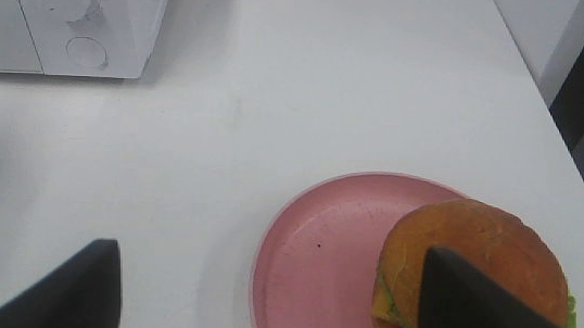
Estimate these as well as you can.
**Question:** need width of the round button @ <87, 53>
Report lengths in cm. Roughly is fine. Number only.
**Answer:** 3

